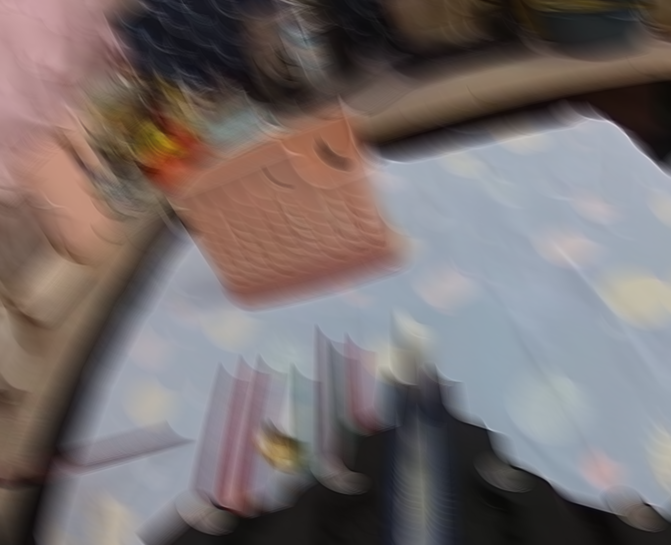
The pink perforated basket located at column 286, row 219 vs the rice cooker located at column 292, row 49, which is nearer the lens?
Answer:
The pink perforated basket
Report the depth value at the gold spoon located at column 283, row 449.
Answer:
28.9 cm
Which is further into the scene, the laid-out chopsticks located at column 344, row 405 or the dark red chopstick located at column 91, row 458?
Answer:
The dark red chopstick
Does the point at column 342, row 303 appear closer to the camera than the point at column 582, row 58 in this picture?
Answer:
Yep
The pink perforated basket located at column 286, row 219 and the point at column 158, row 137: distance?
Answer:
86.9 cm
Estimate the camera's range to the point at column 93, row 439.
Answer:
39.5 cm
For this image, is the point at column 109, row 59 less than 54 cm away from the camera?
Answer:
Nope
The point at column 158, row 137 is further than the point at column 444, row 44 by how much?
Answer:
30.4 cm
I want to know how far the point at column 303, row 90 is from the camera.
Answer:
92.7 cm
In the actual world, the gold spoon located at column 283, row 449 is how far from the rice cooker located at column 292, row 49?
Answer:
85.5 cm
